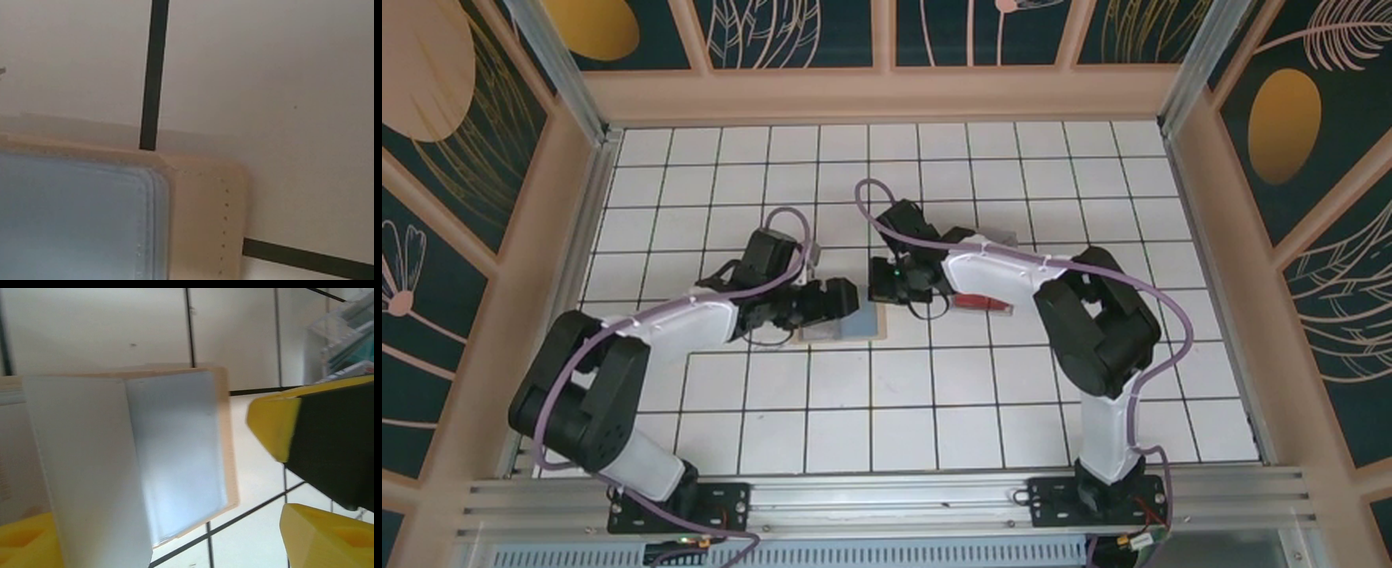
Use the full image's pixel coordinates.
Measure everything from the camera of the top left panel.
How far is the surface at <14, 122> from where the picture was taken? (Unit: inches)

5.1 in

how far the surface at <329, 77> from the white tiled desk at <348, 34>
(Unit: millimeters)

9 mm

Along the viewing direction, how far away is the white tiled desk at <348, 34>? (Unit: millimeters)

104 mm

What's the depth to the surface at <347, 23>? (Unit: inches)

4.1 in

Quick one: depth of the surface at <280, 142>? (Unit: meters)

0.110 m

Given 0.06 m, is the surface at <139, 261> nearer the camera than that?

No

